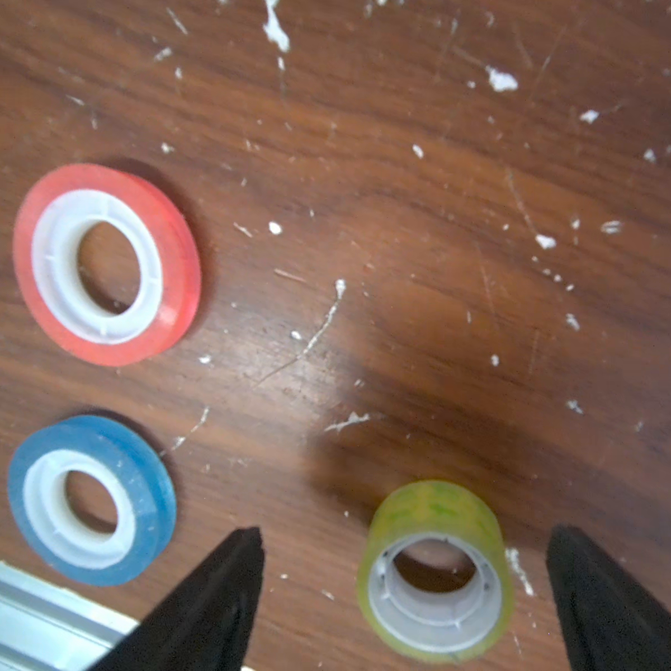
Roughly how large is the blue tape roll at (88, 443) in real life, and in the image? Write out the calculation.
Physical size ≈ 5.5 cm
Edges: (30, 436), (153, 559)
Size in the image = √((153 − 30)² + (559 − 436)²) = 174 px
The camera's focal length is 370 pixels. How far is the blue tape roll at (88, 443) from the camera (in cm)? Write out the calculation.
Depth = focal length × physical size ÷ size in the image = 370 × 5.5 ÷ 174 = 11.7 cm
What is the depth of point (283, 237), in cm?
11.0
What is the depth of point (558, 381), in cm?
10.6
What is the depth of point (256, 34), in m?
0.102
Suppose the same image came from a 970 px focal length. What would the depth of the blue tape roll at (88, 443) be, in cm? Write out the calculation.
Depth = focal length × physical size ÷ size in the image = 970 × 5.5 ÷ 174 = 30.7 cm
